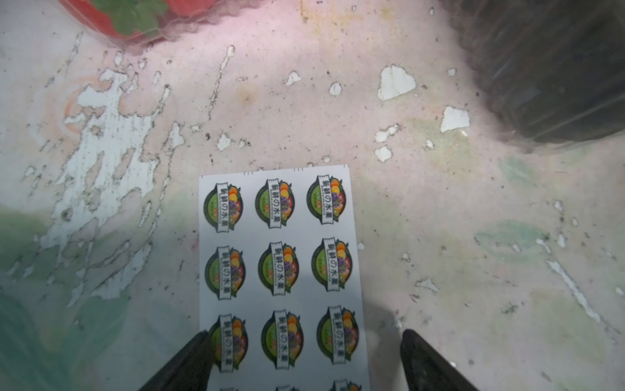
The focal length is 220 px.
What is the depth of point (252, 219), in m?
0.103
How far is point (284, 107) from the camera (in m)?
0.111
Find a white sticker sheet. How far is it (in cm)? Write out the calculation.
Location: (283, 319)
Opposite edges: (199, 290), (359, 277)
Size in pixels = √((359 - 199)² + (290 - 277)²) = 161 px
True size ≈ 7.3 cm
Distance = focal length · true size / size in pixels = 220 · 7.3 / 161 = 10.0 cm
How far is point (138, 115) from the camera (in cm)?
11.1
